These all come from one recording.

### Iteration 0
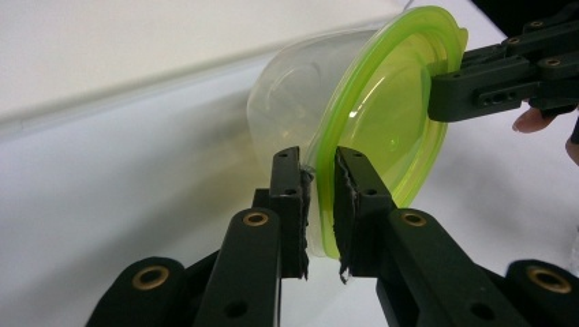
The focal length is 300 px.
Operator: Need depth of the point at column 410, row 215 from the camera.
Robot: 72 mm

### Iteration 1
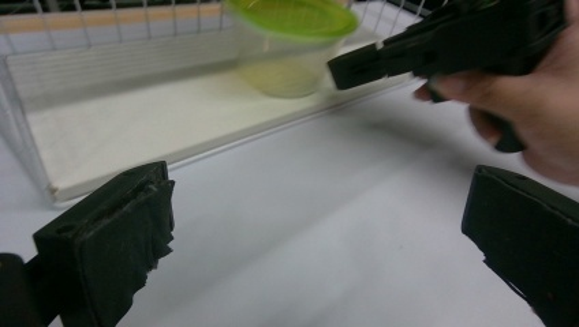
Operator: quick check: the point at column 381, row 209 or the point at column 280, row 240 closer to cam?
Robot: the point at column 280, row 240
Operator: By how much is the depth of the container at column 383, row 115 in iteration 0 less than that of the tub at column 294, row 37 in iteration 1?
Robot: 77 mm
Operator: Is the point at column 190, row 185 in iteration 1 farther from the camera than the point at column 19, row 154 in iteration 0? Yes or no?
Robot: yes
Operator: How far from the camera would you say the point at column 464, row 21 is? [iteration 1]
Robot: 167 mm
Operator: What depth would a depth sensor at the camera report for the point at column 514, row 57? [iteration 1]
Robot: 164 mm
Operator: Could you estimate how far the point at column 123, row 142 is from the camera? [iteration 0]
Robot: 157 mm
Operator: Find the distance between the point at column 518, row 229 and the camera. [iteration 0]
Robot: 240 mm
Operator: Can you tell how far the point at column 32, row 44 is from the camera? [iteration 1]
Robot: 244 mm
